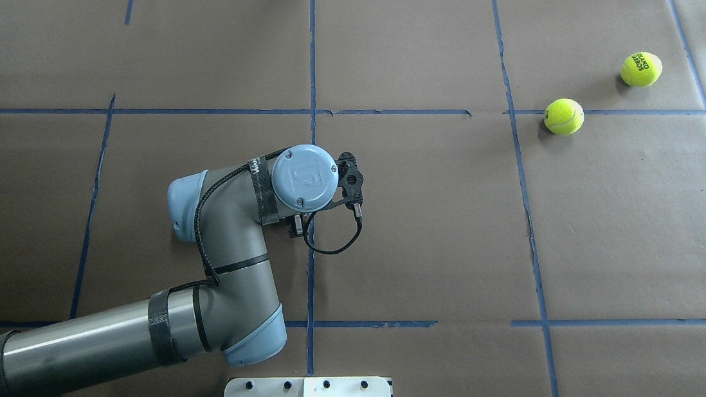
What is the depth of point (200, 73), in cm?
92.6
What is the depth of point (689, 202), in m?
0.836
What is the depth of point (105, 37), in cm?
95.1
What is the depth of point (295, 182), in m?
0.497
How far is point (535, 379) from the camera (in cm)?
72.7
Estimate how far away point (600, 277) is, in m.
0.789
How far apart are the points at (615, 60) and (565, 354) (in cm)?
60.8
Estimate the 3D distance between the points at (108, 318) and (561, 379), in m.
0.688
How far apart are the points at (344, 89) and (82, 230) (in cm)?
56.1
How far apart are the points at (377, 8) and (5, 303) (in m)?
0.904
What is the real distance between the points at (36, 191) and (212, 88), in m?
0.376
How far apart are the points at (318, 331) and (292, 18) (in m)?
0.642
